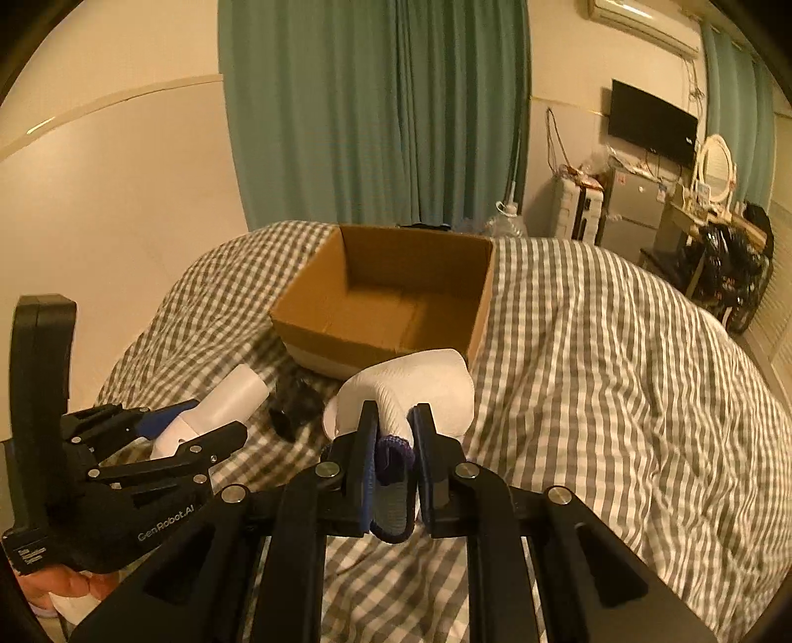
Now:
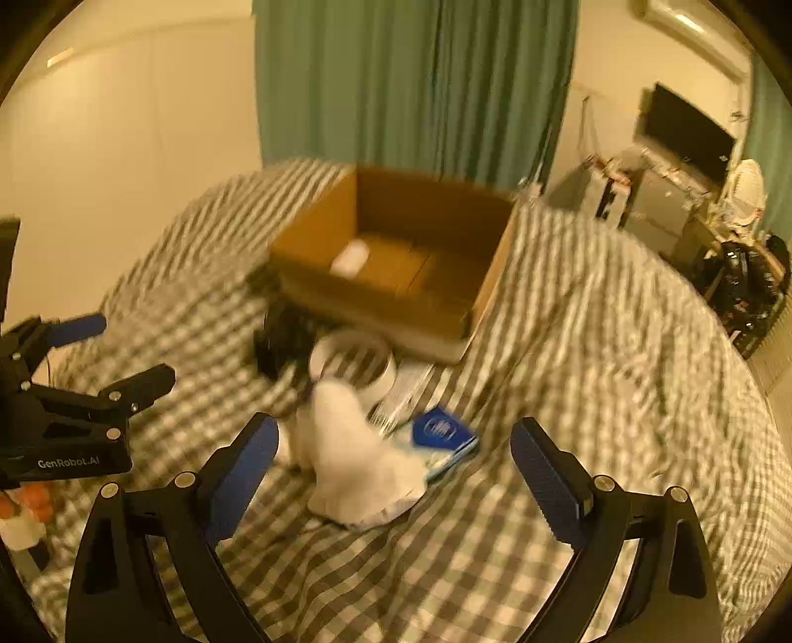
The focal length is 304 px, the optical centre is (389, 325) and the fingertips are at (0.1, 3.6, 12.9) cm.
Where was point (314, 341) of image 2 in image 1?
[324, 400]
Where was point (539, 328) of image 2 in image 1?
[529, 358]
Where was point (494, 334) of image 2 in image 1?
[489, 370]
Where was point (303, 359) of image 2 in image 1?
[316, 418]
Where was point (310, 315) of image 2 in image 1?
[317, 375]
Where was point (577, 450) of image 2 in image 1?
[576, 468]
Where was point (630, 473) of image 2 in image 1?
[629, 479]
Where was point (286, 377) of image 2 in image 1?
[303, 437]
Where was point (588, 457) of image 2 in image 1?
[586, 473]
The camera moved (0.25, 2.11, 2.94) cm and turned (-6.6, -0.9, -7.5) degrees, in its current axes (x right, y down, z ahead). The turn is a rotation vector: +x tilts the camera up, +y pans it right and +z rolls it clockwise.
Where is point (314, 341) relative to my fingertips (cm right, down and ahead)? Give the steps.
In image 1: (324, 400)
Lens distortion: too large to triangulate
Depth by eye ≈ 33.6 cm
Right of the camera ≈ -8.5 cm
Down from the camera ≈ 1.8 cm
From the fingertips = (right, down, depth) - fingertips = (-8.5, 1.8, 33.6) - (0.1, 3.6, 12.9) = (-8.6, -1.8, 20.7) cm
Would the fingertips close on that exact spot? no
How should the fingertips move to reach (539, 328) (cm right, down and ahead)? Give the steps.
In image 1: (529, 358)
Lens distortion: too large to triangulate
Depth by eye ≈ 33.0 cm
Right of the camera ≈ 17.8 cm
Down from the camera ≈ 0.3 cm
From the fingertips = (right, down, depth) - fingertips = (17.8, 0.3, 33.0) - (0.1, 3.6, 12.9) = (17.7, -3.3, 20.1) cm
Would the fingertips close on that exact spot? no
